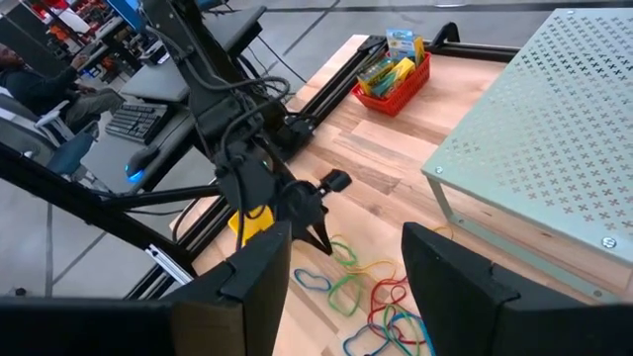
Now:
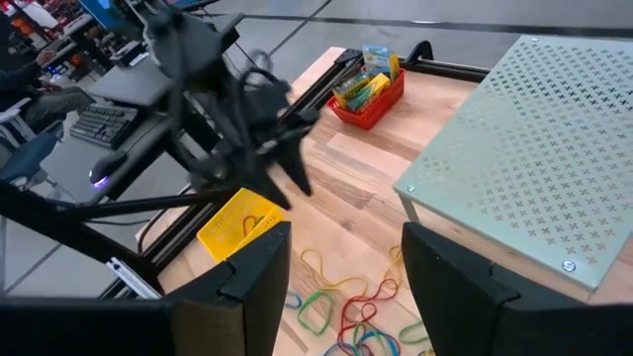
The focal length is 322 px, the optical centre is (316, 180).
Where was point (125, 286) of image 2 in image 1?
[163, 272]
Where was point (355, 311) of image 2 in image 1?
[384, 293]
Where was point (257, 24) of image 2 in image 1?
[278, 17]
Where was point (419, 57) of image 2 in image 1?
[445, 40]
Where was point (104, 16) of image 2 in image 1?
[133, 17]
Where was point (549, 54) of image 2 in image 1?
[586, 27]
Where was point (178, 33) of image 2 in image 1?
moved
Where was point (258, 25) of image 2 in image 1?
[279, 18]
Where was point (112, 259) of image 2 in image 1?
[150, 246]
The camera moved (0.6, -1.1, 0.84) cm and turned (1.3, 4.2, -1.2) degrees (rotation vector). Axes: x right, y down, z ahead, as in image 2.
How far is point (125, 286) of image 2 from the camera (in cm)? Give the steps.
Match in image 1: (163, 272)
Lens distortion: small
Without the rotation = (163, 272) rotated by (-1.3, -4.2, 1.2) degrees = (130, 280)
Disparity in y = 280 − 286 = -6 px, too small to triangulate
Depth by eye ≈ 69.3 cm
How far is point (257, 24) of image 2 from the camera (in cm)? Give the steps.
Match in image 1: (278, 17)
Lens distortion: small
Without the rotation = (278, 17) rotated by (-1.3, -4.2, 1.2) degrees = (258, 23)
Disparity in x = 258 − 257 = 1 px, too small to triangulate
Depth by eye ≈ 397.9 cm
